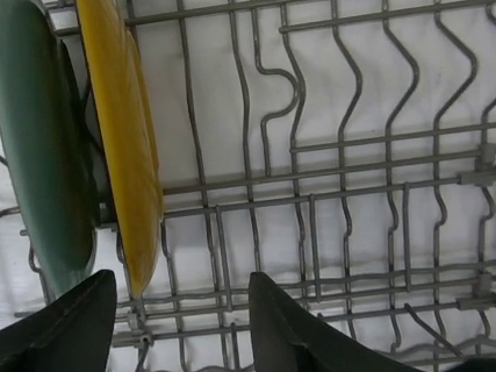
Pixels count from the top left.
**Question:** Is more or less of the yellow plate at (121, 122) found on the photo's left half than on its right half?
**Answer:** More.

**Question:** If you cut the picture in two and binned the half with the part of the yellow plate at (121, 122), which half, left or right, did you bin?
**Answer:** Left.

